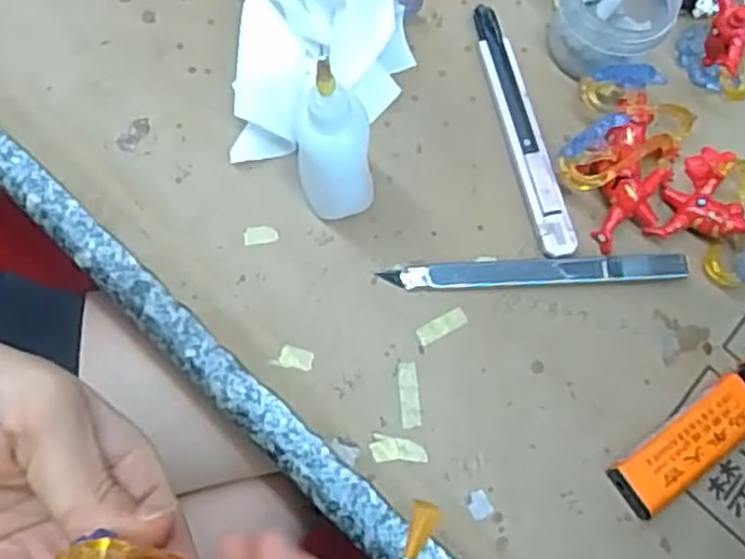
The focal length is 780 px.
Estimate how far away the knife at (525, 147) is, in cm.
37.0
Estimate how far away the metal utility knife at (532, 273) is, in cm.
34.2
